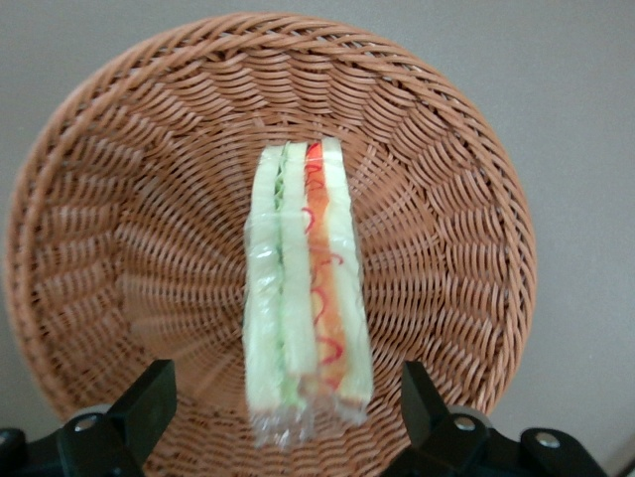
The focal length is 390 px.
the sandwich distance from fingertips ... 3 cm
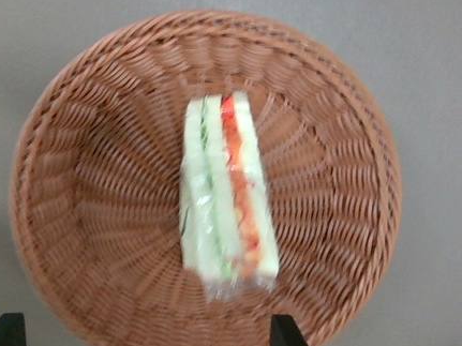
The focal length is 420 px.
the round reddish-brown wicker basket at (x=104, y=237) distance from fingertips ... 21 cm
